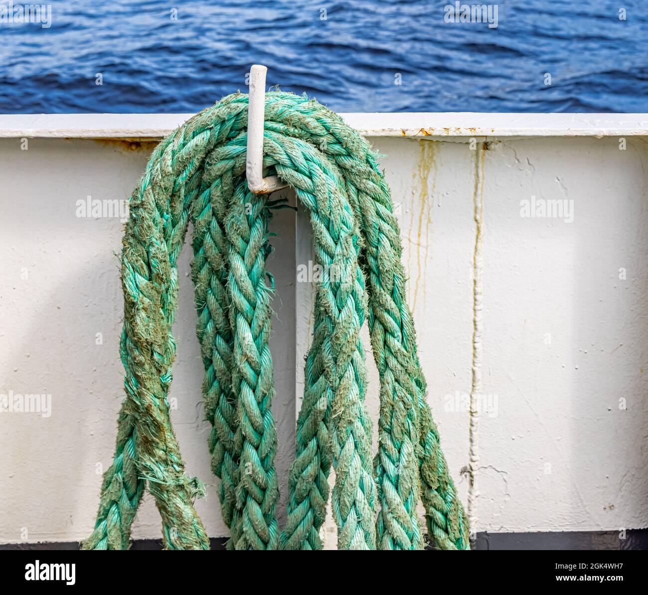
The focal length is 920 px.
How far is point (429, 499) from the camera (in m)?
1.36
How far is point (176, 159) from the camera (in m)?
1.24
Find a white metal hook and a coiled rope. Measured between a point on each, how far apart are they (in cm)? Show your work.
White metal hook: at (257, 134), depth ≈ 120.2 cm
Coiled rope: at (245, 348), depth ≈ 125.6 cm
Gap across the image ≈ 28.3 cm
Depth gap = 125.6 - 120.2 = 5.4 cm
Straight-line distance = √(gap across the image² + depth gap²) = √(28.3² + 5.4²) = 28.8 cm
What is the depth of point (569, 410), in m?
1.46
